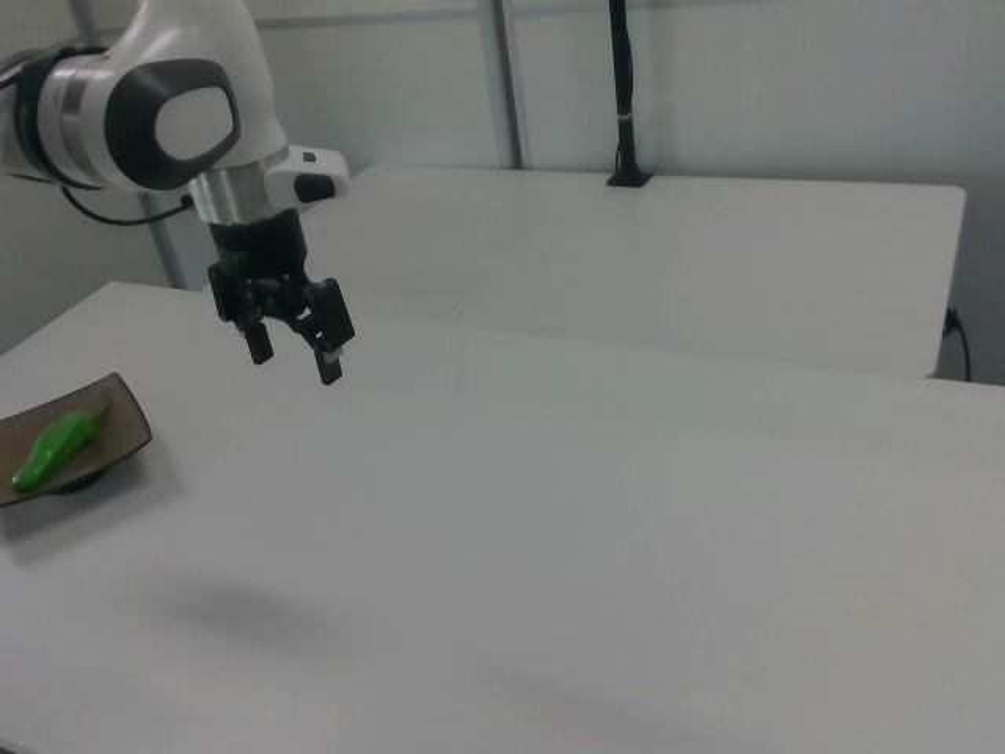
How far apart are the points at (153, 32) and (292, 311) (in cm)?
25.9
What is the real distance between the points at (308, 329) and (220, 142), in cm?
19.6
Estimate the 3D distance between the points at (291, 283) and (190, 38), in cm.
21.7
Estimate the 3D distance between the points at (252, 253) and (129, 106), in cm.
17.8
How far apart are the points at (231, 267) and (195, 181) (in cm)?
8.1
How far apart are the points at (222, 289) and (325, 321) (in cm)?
13.0
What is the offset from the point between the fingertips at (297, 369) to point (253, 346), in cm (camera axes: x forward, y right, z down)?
0.6, -4.3, -2.3
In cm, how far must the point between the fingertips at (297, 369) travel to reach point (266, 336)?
5.0
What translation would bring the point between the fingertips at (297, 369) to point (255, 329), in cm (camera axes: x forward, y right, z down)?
0.4, -4.1, -3.9
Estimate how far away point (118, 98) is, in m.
0.65
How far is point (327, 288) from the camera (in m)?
0.82
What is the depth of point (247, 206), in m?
0.77
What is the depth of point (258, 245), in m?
0.80
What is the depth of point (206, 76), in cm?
69.0
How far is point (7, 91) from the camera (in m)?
0.69
